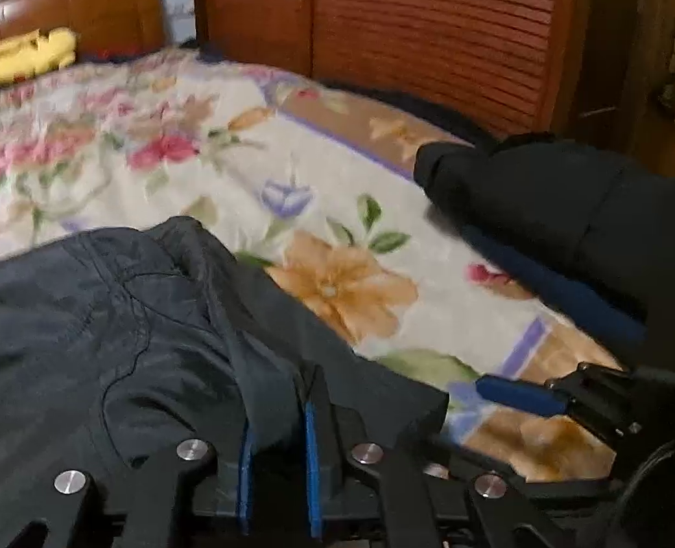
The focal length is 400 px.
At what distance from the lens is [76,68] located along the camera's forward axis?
1.095m

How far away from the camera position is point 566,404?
0.186 m

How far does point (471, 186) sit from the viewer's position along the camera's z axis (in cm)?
37.1

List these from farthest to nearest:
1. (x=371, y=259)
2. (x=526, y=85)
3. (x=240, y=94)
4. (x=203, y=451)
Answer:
(x=240, y=94) > (x=526, y=85) > (x=371, y=259) > (x=203, y=451)

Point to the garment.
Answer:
[88,322]

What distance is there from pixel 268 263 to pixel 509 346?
0.236m

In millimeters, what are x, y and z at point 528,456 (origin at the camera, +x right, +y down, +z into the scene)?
(139, 127, 242)

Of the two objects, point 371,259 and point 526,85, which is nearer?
point 371,259

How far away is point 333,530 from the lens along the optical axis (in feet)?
0.218

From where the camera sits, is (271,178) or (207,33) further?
(207,33)

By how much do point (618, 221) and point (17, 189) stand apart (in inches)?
31.59

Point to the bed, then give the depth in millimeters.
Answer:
[179,167], 540 millimeters

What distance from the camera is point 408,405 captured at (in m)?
0.223

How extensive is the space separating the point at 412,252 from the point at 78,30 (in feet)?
5.514

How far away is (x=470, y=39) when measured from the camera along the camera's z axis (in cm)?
63.1

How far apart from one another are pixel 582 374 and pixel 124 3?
1.929 m

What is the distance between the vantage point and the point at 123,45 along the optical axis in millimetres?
1347

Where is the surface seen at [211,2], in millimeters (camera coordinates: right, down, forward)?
(-448, -1051, 1235)

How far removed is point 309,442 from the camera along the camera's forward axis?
3.36 inches
